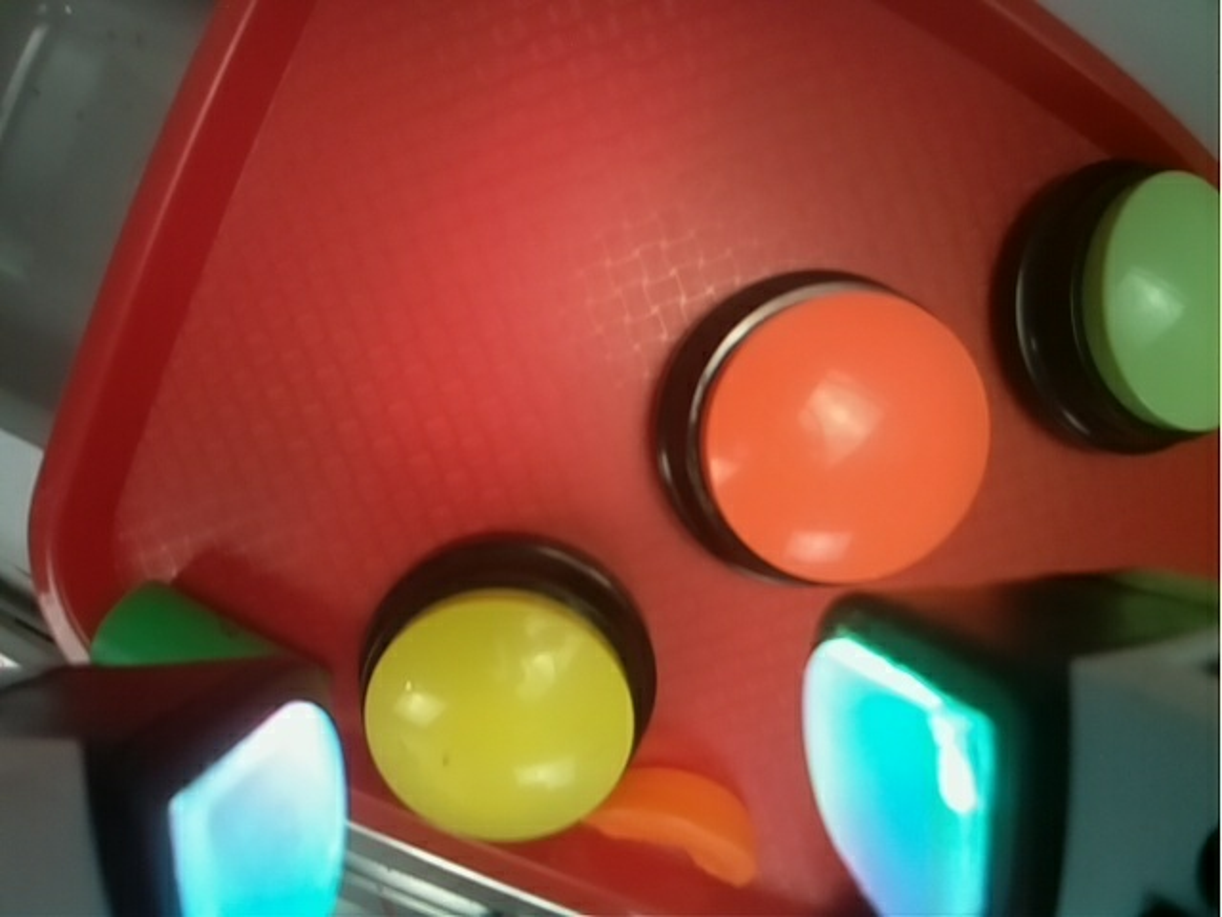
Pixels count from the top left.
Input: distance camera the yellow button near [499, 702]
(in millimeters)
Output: Close to 150 millimeters.
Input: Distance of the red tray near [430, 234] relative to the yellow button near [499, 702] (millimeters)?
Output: Best guess: 124 millimeters.
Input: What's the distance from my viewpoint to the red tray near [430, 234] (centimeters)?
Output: Roughly 17.1 centimeters from the viewpoint.
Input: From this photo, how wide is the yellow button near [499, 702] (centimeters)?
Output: Somewhere near 6.6 centimeters.
